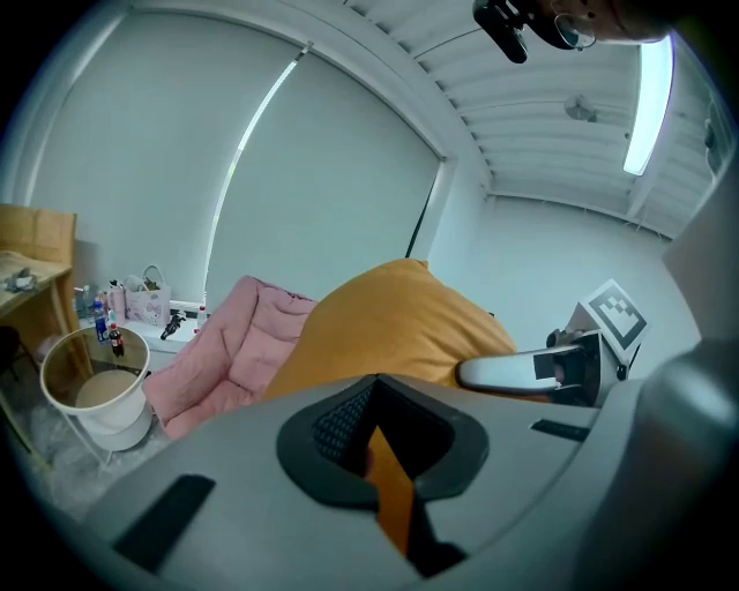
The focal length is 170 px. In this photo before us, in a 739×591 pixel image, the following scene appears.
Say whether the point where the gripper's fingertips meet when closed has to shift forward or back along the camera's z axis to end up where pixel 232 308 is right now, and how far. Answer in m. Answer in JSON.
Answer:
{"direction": "forward", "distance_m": 0.585}

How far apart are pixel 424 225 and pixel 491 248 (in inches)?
42.52

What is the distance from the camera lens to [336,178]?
1139 mm

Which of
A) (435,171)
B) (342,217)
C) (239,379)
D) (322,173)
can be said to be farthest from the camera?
(435,171)

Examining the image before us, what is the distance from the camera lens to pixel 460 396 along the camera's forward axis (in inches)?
2.88

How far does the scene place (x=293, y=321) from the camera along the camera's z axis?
2.632ft

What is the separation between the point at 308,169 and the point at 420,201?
1.191 meters

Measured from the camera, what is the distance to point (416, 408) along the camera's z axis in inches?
2.75

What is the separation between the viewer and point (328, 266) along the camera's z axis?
53.92 inches

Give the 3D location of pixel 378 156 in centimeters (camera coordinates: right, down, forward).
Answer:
(6.0, -114.1, 124.6)

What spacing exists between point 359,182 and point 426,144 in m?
0.973

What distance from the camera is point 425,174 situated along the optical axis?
63.06 inches

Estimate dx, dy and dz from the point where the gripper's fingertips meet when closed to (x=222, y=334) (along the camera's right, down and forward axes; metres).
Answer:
(-0.680, 0.138, 0.525)

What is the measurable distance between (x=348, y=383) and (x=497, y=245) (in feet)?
8.610

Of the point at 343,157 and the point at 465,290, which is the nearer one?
the point at 343,157

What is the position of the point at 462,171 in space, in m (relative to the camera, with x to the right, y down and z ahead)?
(1.034, -1.368, 1.607)

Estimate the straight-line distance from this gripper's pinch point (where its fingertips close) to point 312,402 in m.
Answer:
0.053

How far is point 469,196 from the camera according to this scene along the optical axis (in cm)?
182.4

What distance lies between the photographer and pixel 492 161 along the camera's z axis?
1.621 m

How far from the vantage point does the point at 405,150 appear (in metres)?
1.362

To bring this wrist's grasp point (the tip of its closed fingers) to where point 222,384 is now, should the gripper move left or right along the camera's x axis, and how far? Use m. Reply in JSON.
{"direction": "left", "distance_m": 0.651}

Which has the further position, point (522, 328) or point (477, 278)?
point (477, 278)

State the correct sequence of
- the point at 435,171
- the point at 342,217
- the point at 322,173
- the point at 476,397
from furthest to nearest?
the point at 435,171, the point at 342,217, the point at 322,173, the point at 476,397

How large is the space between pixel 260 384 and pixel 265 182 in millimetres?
1143

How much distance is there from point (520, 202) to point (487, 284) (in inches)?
48.49

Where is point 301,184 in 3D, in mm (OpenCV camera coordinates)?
(-467, -730, 1022)
